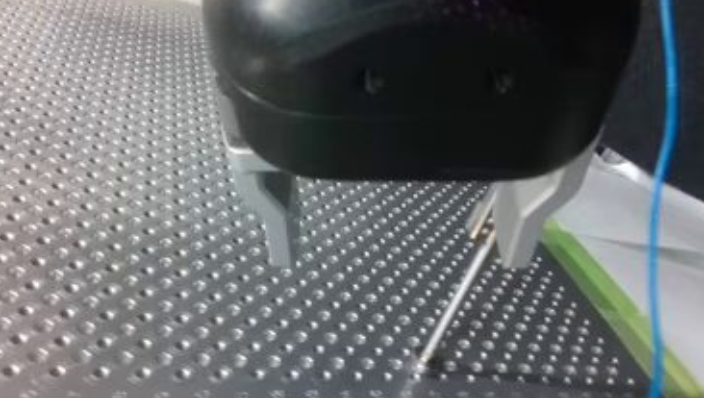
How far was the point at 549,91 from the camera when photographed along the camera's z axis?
0.081m

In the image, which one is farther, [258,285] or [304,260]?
[304,260]

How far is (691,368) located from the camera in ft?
1.533

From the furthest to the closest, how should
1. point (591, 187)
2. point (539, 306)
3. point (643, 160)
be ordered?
1. point (643, 160)
2. point (591, 187)
3. point (539, 306)

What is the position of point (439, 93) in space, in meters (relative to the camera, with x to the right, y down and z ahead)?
(0.012, -0.015, 0.082)

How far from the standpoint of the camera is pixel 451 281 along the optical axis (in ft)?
1.510

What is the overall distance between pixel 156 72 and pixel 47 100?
135mm

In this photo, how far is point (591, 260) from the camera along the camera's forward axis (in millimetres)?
568

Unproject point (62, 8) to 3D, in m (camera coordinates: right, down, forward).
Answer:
(-0.325, -0.213, 0.671)

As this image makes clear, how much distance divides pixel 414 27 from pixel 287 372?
28.9 cm

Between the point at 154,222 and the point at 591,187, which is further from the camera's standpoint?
the point at 591,187

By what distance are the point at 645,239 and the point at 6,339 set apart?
0.621 m

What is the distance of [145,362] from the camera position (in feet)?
1.009

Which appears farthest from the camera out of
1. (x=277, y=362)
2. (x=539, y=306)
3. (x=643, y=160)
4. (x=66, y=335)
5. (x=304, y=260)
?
(x=643, y=160)

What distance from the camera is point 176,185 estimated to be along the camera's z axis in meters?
0.454

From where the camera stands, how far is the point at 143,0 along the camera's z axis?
0.778 metres

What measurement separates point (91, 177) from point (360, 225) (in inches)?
8.22

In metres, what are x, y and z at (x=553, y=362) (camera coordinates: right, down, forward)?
(0.145, 0.118, 0.416)

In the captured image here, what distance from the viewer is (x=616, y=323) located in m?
0.486

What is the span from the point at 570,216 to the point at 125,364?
0.501 meters

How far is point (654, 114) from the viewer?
0.900 meters

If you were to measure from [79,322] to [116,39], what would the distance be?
42.3 cm

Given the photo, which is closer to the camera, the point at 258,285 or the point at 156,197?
the point at 258,285
